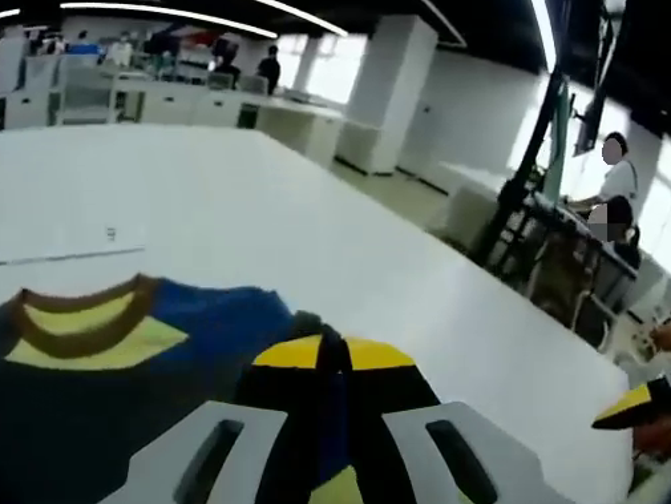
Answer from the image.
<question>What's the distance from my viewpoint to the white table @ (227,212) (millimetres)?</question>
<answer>355 millimeters</answer>
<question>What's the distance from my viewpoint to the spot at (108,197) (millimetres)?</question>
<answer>282 millimeters</answer>
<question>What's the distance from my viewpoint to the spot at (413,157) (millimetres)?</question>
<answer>4523 millimeters</answer>
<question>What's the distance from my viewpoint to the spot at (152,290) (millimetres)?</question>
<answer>196 millimeters</answer>
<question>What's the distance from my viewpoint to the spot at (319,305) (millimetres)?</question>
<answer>260 millimeters</answer>
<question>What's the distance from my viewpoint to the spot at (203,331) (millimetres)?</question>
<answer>185 millimeters</answer>
